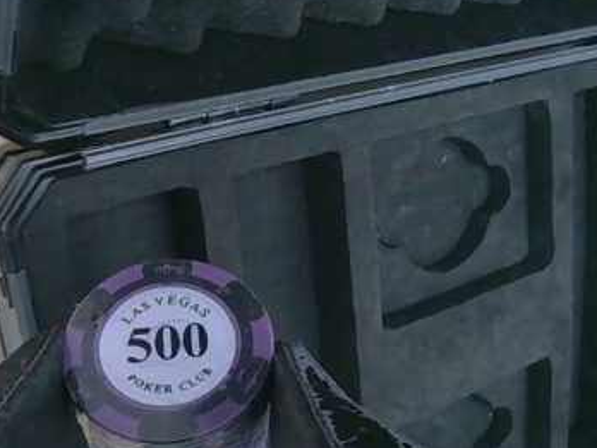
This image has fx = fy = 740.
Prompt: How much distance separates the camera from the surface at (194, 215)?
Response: Approximately 214mm.

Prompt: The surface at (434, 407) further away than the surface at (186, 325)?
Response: Yes.

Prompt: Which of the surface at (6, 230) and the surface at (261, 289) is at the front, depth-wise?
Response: The surface at (6, 230), by the look of it.

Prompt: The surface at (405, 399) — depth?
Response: The camera is 275mm from the surface at (405, 399).

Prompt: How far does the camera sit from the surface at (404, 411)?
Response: 275mm.

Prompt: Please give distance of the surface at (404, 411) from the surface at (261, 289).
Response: They're about 71mm apart.

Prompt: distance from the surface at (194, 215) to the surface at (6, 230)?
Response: Approximately 57mm.

